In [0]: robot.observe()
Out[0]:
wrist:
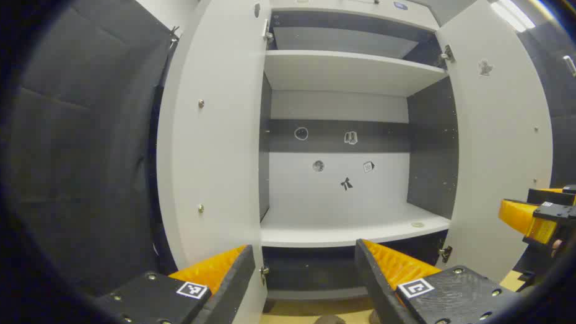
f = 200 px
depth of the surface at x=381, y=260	109 mm
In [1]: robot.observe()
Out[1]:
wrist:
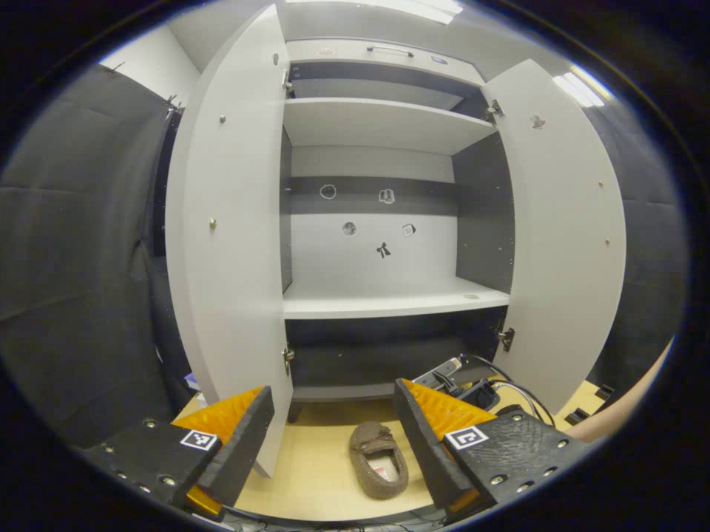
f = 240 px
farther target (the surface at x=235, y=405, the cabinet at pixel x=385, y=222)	the cabinet at pixel x=385, y=222
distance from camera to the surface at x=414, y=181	630 mm
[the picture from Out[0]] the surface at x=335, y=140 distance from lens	609 mm
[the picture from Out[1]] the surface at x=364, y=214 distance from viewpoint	624 mm
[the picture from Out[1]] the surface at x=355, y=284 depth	651 mm
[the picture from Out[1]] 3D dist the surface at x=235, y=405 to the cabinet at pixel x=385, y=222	601 mm
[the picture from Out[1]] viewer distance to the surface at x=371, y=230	635 mm
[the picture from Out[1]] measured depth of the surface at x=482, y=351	509 mm
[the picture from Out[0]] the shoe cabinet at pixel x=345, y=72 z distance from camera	457 mm
